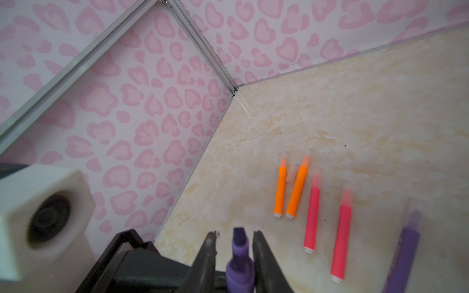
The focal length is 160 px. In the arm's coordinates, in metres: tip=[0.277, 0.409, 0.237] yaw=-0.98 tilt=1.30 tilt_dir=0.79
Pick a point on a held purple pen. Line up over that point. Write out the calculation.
Held purple pen: pixel (239, 268)
Where the gripper would land: (329, 283)
Error right in the picture: about 0.010 m (measured parallel to the ground, though from here the point appears left of the landing spot)
Error up in the picture: about -0.014 m (measured parallel to the ground, though from here the point appears above the landing spot)
Picture right, in the arm's axes = (cos(yaw), sin(yaw)) = (cos(-0.98), sin(-0.98)) = (0.557, -0.830)
Picture up, in the arm's axes = (-sin(yaw), cos(yaw)) = (0.830, 0.557)
Move = error right * picture right + error up * picture up = 0.010 * (0.557, -0.830) + (-0.014) * (0.830, 0.557) = (-0.006, -0.016) m
Goal = tip + move = (0.277, 0.409) + (-0.006, -0.016) = (0.271, 0.393) m
Length of the move = sqrt((-0.006)^2 + (-0.016)^2) = 0.017 m
Lined up before the move (within 0.02 m)? 0.017 < 0.02, so yes
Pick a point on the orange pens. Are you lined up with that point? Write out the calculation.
Orange pens: pixel (279, 190)
Where the gripper would land: (329, 283)
Error right in the picture: about -0.036 m
Error up in the picture: about 0.142 m
Picture right, in the arm's axes = (cos(yaw), sin(yaw)) = (cos(-0.98), sin(-0.98)) = (0.557, -0.830)
Picture up, in the arm's axes = (-sin(yaw), cos(yaw)) = (0.830, 0.557)
Move = error right * picture right + error up * picture up = -0.036 * (0.557, -0.830) + 0.142 * (0.830, 0.557) = (0.098, 0.109) m
Goal = tip + move = (0.277, 0.409) + (0.098, 0.109) = (0.375, 0.518) m
Length of the move = sqrt(0.098^2 + 0.109^2) = 0.147 m
Lined up (within 0.02 m)? 0.147 >= 0.02, so no
